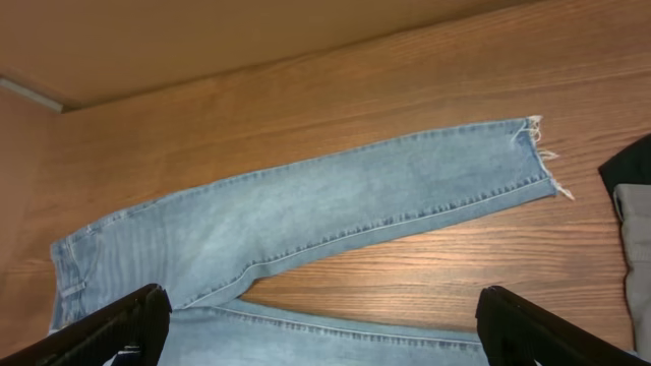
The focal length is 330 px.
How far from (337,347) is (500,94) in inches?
18.04

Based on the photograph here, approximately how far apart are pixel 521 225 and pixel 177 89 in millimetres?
728

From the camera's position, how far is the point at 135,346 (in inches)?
3.17

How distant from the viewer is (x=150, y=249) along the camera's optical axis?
0.630 meters

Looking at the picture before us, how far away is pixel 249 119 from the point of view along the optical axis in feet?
2.154

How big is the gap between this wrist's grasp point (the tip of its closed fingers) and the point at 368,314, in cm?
41.6

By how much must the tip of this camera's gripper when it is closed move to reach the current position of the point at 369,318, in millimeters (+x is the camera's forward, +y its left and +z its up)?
(377, -68, -162)

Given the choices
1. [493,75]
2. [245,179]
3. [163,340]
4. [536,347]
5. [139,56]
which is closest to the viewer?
[536,347]

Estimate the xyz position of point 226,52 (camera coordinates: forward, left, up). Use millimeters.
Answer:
(649, 190, 256)

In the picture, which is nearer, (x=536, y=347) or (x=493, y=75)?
(x=536, y=347)

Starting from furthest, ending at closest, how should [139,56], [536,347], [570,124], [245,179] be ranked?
[139,56] > [245,179] > [570,124] > [536,347]

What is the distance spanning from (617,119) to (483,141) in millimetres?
173

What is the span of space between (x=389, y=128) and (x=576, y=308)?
35.2cm

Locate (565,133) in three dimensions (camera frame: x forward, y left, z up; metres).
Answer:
(0.468, -0.347, 0.069)

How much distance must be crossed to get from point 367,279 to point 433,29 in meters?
0.450

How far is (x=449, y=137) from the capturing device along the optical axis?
51.8 centimetres

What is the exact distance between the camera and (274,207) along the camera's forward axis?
576 mm

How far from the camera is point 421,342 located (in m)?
0.442

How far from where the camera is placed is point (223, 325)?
0.536 m

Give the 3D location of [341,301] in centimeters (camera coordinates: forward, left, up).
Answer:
(49.2, -2.8, -17.9)

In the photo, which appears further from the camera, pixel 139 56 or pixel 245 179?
pixel 139 56

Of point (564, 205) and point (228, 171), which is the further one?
point (228, 171)

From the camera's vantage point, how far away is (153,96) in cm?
77.3

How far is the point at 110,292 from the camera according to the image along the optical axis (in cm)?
62.4

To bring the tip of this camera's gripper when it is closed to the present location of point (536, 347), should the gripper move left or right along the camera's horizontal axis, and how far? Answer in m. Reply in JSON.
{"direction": "right", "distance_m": 0.046}

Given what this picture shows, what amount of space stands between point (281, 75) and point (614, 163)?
559mm

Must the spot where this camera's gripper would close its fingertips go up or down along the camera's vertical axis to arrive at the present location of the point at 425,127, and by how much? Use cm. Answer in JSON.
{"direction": "up", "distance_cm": 12.3}
